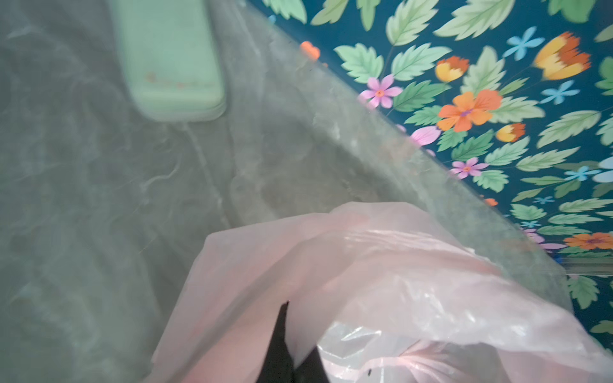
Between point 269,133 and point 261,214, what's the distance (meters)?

It's about 0.090 m.

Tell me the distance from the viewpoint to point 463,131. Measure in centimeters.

I'd say 37.2 cm.

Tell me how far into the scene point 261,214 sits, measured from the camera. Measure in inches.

Around 8.7 in.

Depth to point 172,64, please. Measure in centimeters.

17.3 cm, roughly.

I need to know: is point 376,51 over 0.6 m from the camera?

no

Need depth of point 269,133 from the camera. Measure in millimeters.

About 249 mm from the camera.

